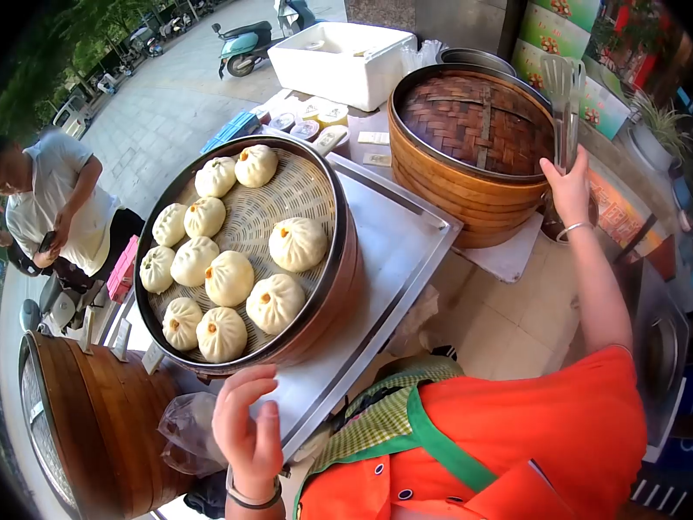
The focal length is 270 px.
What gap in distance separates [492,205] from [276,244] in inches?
15.39

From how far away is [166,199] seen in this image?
44.0cm

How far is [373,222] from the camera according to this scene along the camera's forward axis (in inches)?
21.90

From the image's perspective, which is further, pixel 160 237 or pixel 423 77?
pixel 423 77

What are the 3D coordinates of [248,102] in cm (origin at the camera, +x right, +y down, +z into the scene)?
(-115.0, -183.6, 255.2)

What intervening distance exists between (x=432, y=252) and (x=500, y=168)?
0.712ft

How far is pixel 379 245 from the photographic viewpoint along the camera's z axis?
541mm

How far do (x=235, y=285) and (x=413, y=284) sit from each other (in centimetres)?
31.4

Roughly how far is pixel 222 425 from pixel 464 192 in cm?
49.0

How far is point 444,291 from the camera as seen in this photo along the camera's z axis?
133.5cm

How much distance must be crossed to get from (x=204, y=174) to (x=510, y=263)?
717 mm

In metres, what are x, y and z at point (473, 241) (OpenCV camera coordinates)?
(0.315, -0.049, 0.606)

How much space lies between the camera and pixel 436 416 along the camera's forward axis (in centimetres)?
20.2

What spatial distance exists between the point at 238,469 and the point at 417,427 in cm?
17.1

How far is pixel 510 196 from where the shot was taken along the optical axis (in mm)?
401

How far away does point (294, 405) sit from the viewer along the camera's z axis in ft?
1.52

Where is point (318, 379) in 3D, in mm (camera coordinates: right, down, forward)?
(-57, 236, 490)

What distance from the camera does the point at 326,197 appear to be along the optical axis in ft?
1.34

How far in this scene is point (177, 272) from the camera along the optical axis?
1.200 feet
